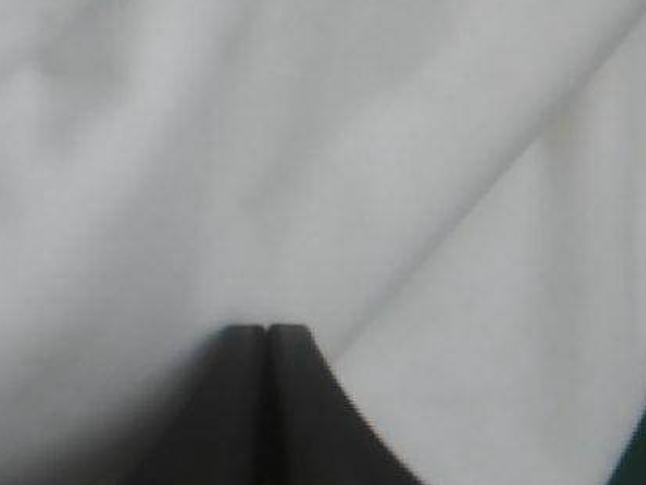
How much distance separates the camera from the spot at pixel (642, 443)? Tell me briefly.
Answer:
The spot at pixel (642, 443) appears at a camera distance of 7.5 in.
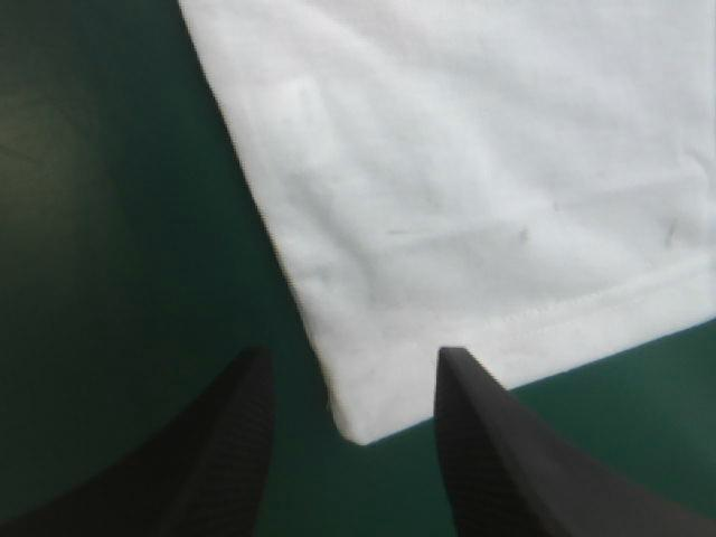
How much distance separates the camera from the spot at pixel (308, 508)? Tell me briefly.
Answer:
The spot at pixel (308, 508) appears at a camera distance of 7.5 in.
